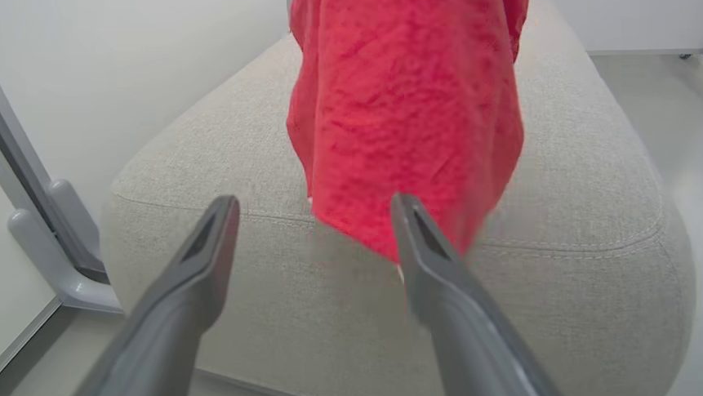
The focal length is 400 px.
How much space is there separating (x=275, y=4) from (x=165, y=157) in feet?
3.583

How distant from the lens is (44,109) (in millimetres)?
587

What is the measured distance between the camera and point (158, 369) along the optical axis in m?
0.063

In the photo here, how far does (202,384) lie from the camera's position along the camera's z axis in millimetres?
580

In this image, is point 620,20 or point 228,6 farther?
point 620,20

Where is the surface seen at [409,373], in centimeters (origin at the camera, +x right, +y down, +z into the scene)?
(4.8, 14.7, 34.5)

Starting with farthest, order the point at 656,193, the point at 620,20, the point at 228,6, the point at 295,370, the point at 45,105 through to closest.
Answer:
the point at 620,20, the point at 228,6, the point at 45,105, the point at 295,370, the point at 656,193

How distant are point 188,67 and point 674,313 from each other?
0.960 metres

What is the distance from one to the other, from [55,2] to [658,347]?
850mm

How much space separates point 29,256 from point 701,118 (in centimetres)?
153.0

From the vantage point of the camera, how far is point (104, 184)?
2.346ft

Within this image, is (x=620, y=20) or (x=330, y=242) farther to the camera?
(x=620, y=20)

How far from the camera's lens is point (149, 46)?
0.787 m

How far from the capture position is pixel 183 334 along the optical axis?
7.2cm

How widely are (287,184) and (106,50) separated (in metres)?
0.583

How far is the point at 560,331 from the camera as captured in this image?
11.04 inches

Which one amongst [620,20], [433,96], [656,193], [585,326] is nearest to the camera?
[433,96]

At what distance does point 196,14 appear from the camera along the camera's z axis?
3.024ft

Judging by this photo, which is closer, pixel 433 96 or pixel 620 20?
pixel 433 96

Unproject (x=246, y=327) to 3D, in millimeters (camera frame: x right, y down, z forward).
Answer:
(-101, 124, 383)

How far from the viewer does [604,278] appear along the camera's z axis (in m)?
0.272

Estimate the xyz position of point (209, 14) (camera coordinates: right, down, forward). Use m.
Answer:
(-0.362, -0.471, 0.973)

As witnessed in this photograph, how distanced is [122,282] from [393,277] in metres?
0.300
